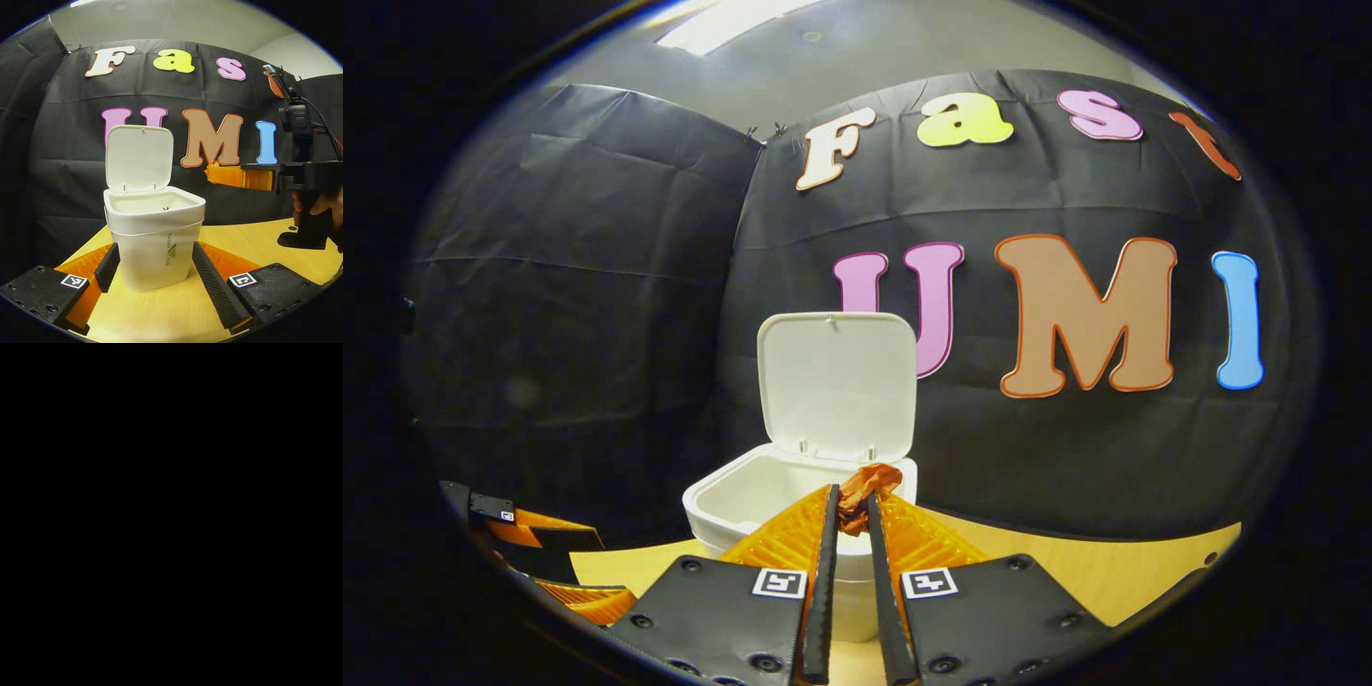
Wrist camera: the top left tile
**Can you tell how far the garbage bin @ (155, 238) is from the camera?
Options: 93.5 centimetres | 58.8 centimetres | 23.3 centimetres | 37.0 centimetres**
23.3 centimetres

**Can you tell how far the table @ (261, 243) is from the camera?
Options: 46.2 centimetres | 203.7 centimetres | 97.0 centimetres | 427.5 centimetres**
46.2 centimetres

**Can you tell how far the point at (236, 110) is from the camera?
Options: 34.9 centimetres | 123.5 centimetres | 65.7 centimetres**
65.7 centimetres

